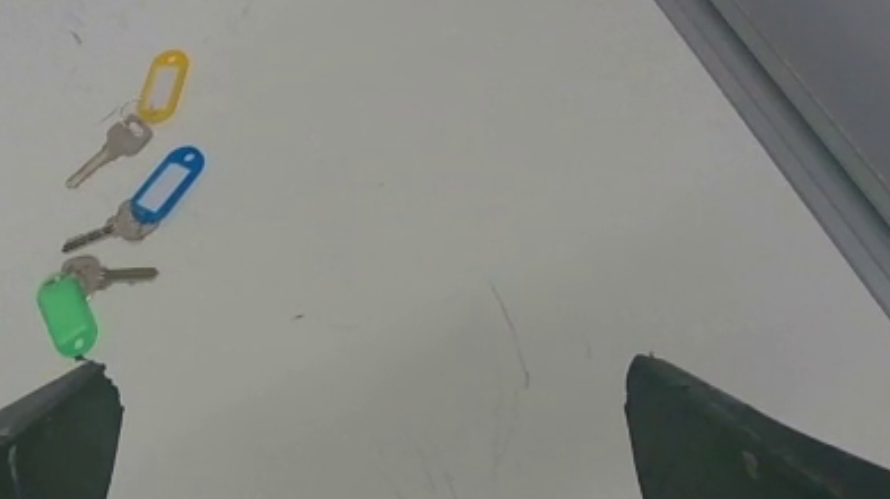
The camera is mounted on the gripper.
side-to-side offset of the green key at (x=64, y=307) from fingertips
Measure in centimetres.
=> 15.1 cm to the left
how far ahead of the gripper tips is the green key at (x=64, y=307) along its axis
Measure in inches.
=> 7.1 in
